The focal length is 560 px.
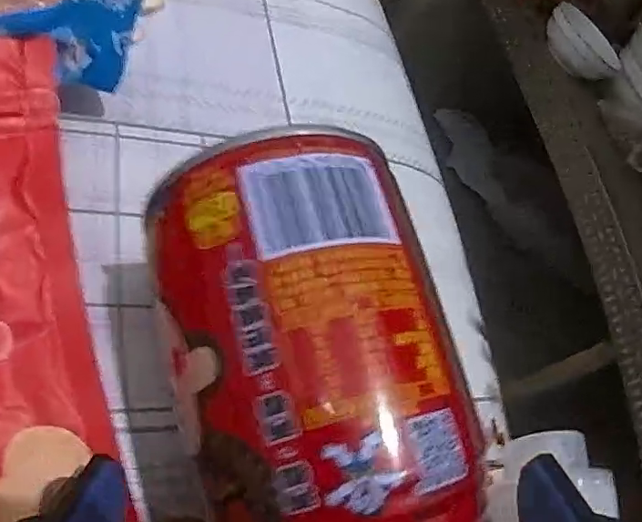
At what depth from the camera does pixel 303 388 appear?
9.5 cm

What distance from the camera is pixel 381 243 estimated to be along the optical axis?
0.356 ft

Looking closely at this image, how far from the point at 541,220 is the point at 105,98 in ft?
3.267

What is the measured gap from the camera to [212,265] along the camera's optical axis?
10.5 cm

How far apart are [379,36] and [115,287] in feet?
0.646

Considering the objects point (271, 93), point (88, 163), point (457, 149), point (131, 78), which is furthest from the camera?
point (457, 149)

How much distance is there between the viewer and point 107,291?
0.466ft

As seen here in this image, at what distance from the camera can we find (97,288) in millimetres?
141

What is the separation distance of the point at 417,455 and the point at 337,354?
2.3 cm

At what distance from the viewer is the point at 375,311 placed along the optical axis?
10.1 cm

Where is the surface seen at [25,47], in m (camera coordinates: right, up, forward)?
(-0.078, 0.059, 0.127)

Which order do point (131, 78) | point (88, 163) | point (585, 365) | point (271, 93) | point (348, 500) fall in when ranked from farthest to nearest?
point (585, 365) > point (271, 93) > point (131, 78) > point (88, 163) > point (348, 500)

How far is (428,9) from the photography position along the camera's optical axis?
873mm

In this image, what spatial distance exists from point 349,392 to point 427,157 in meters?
0.170

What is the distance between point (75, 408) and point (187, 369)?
0.035 m

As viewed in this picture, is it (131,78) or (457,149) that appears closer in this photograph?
(131,78)

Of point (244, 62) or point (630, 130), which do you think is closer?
point (244, 62)

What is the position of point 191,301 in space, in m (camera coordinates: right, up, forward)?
(-0.025, -0.008, 0.107)

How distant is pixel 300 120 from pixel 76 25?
94mm

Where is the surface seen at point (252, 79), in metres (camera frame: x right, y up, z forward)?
(-0.026, 0.070, 0.207)

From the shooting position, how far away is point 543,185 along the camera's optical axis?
1086 millimetres

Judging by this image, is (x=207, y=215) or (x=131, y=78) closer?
(x=207, y=215)

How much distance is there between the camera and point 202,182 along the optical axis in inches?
4.30
